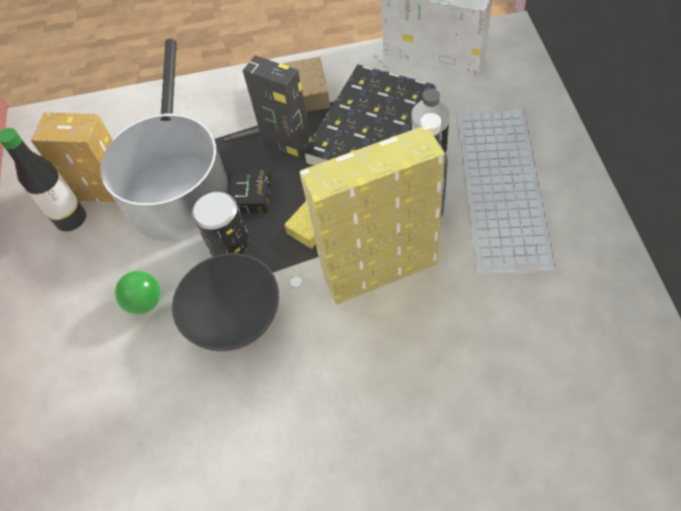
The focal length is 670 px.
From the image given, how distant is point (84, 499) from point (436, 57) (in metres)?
1.019

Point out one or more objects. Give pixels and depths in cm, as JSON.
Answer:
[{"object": "bowl", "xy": [225, 302], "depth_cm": 113.8}, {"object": "ball", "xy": [137, 292], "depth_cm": 108.9}, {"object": "box", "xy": [278, 105], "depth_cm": 117.8}]

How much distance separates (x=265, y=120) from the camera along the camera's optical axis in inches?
48.67

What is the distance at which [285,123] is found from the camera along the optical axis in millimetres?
1211

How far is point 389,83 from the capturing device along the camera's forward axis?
4.342ft

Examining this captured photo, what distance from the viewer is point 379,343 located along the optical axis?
1078mm

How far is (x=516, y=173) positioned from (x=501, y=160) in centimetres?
3.9

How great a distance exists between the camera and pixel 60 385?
3.579ft

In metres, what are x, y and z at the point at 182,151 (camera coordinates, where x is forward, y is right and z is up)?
(1.298, -0.301, 0.199)

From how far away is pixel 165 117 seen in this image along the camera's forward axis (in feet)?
3.994

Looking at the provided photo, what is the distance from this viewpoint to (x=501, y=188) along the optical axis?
1193 mm

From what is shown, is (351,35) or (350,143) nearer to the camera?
(350,143)

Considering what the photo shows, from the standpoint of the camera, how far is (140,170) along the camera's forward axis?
1.289 metres

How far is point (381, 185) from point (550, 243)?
389 millimetres

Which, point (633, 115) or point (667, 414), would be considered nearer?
point (667, 414)

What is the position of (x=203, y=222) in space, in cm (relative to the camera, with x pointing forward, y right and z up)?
(109.3, -22.1, 5.3)

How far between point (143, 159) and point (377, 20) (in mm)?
1760
